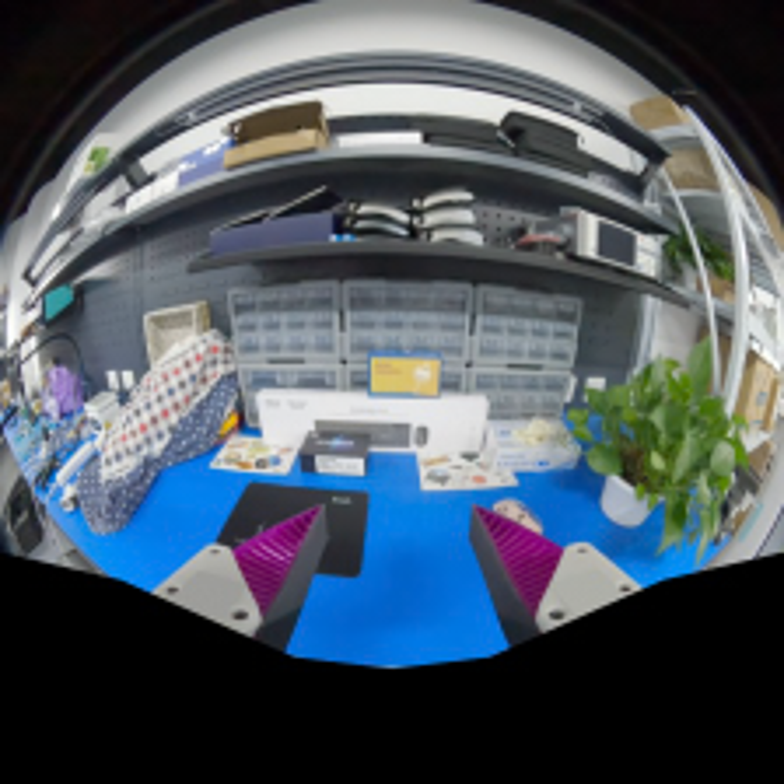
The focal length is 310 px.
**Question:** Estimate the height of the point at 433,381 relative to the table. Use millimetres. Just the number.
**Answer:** 184

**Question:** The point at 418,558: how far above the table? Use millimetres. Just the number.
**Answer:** 0

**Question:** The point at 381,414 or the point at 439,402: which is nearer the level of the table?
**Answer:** point at 381,414

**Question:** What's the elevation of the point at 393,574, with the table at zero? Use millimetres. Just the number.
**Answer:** 0

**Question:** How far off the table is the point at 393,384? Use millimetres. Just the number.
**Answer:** 176

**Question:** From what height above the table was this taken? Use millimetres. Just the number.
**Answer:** 413

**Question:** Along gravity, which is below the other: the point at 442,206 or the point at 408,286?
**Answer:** point at 408,286

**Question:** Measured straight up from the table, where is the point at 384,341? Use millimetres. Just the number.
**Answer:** 254

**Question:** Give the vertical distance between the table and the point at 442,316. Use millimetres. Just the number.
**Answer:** 313

